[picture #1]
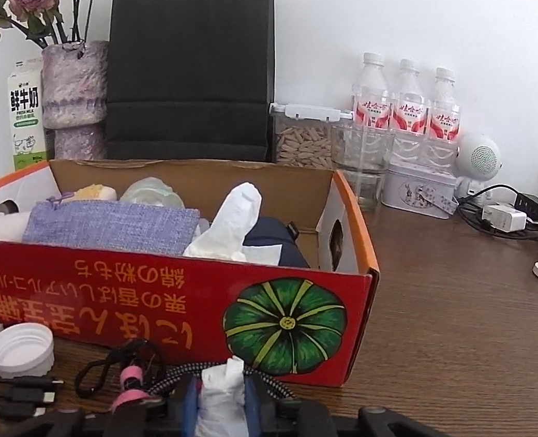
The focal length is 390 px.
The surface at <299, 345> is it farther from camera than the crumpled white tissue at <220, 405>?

yes

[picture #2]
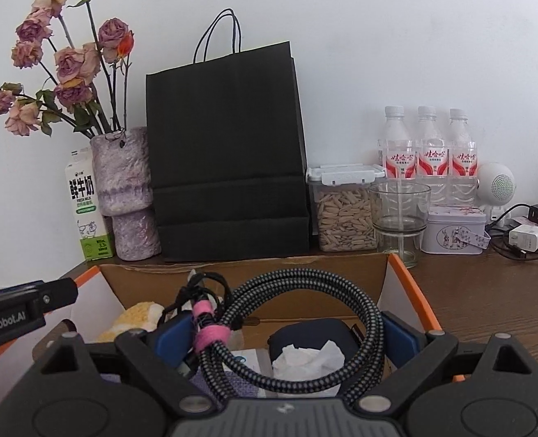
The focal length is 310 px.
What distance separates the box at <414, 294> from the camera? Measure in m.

0.196

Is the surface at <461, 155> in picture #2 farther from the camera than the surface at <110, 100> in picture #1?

no

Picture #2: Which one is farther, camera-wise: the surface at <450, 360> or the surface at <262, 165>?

surface at <262, 165>

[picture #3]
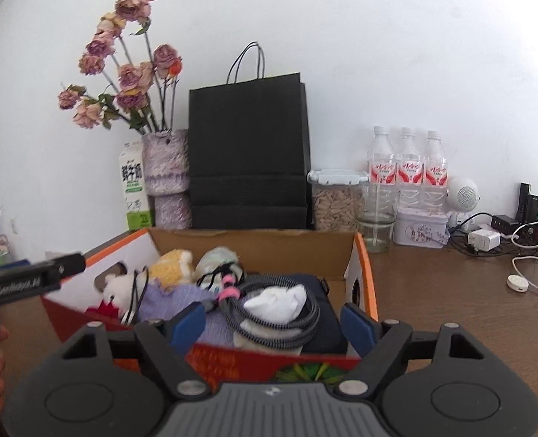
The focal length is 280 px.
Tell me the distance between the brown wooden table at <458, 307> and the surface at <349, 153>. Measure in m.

0.421

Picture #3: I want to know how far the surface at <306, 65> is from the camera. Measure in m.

0.571

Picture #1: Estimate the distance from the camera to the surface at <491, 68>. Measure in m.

0.579

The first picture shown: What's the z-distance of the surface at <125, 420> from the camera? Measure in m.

0.073

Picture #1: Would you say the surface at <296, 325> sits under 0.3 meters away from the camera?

yes

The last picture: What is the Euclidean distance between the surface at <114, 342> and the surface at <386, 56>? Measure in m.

0.690

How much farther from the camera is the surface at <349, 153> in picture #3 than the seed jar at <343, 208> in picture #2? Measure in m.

0.152

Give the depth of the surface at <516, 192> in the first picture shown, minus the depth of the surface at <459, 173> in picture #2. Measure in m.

0.138

